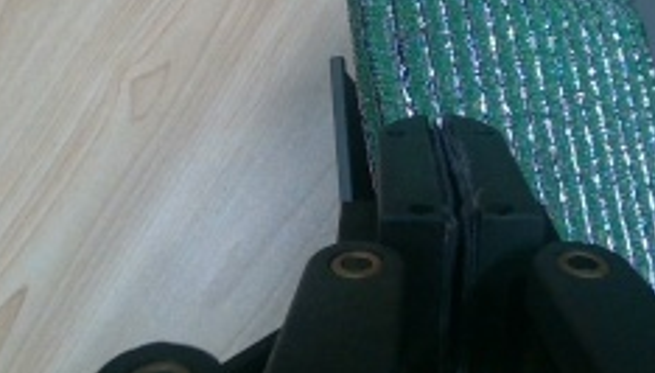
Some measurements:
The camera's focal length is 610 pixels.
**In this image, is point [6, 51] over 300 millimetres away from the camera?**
No

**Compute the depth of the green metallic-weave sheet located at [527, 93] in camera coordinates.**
131 millimetres

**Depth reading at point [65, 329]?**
200 millimetres

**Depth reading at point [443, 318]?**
83 millimetres

